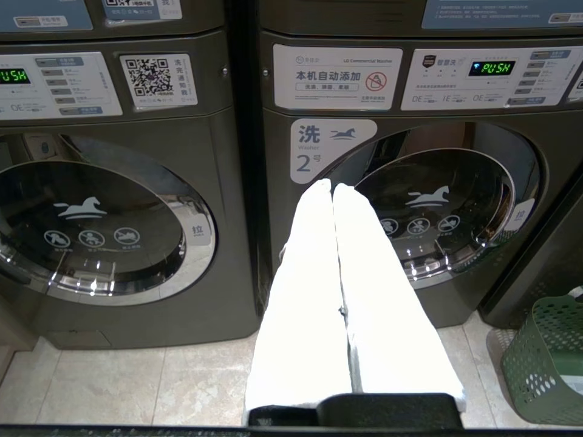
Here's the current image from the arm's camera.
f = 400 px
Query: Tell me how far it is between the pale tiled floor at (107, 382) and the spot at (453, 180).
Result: approximately 45.5 inches
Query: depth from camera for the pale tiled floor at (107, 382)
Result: approximately 49.1 inches
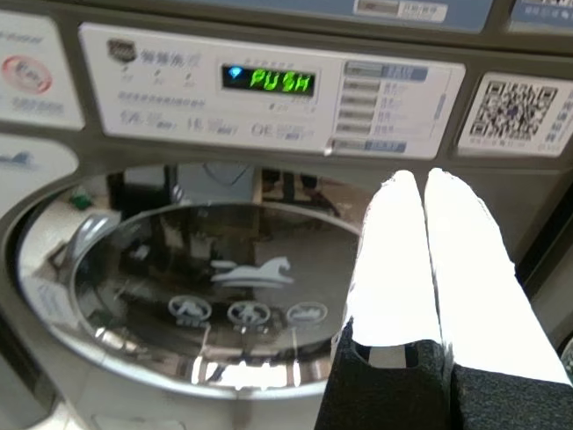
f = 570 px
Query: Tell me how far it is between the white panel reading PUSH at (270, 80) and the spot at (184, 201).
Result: approximately 7.4 inches
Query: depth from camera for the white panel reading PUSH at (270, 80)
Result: approximately 17.4 inches
